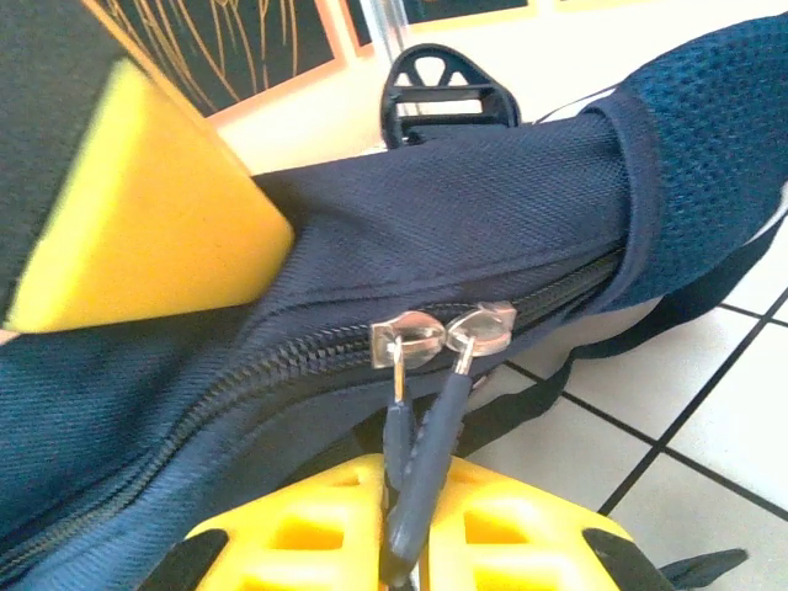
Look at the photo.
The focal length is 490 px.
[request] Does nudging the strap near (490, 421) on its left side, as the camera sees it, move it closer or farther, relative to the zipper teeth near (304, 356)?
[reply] farther
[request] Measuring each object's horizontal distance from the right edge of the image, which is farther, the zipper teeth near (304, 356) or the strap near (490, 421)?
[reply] the zipper teeth
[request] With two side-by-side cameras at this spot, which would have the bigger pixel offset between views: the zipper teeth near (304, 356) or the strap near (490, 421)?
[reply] the zipper teeth
